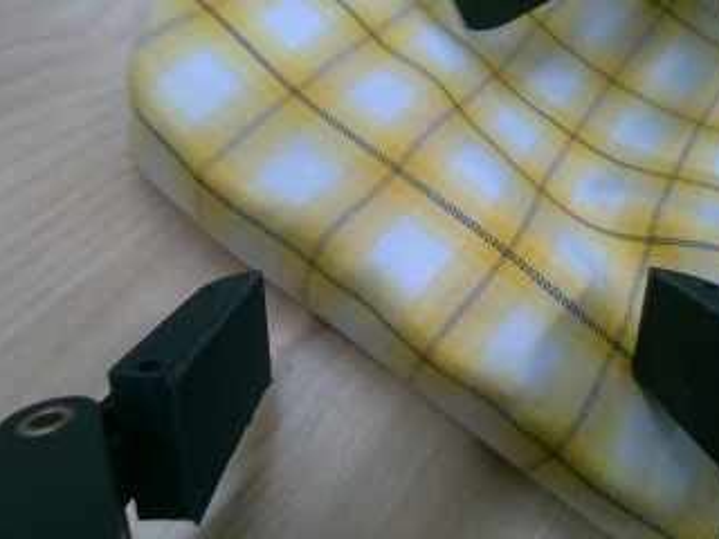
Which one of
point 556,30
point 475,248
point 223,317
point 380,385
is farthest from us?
point 556,30

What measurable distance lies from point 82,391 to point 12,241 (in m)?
0.04

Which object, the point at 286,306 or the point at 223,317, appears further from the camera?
the point at 286,306

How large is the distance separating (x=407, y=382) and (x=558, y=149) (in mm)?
79

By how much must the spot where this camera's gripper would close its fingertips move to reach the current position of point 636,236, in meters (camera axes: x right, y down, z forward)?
(0.049, -0.016, 0.002)

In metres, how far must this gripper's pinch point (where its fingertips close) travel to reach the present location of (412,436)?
0.03

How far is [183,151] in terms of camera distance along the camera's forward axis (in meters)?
0.11

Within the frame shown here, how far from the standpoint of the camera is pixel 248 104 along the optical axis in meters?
0.11

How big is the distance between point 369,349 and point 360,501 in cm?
3.3

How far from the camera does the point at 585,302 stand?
97 millimetres

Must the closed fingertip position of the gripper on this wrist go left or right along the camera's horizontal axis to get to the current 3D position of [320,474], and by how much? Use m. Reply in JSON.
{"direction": "left", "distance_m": 0.028}

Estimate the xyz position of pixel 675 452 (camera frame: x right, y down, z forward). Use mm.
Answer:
(61, 35, 89)

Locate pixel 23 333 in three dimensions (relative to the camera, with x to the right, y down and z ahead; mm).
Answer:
(-77, 15, 118)

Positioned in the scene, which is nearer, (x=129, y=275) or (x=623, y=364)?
(x=623, y=364)

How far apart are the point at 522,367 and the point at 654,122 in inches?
3.94

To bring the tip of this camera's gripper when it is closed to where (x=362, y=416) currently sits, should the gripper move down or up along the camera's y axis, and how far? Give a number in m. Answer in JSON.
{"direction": "down", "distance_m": 0.027}

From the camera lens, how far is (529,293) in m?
0.10

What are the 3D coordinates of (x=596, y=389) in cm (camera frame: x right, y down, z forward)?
(4.7, 2.4, 9.2)

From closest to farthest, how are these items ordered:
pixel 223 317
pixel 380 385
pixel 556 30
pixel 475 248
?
pixel 223 317
pixel 475 248
pixel 380 385
pixel 556 30

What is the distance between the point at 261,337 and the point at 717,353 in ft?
0.24

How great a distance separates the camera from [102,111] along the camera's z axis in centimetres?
15.1

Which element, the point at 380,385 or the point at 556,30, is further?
the point at 556,30

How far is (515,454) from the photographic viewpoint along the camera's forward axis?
0.327 ft

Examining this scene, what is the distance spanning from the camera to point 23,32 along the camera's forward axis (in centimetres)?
16.4

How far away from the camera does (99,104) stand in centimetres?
15.2

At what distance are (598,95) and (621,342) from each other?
0.09m

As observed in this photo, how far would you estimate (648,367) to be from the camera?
82mm
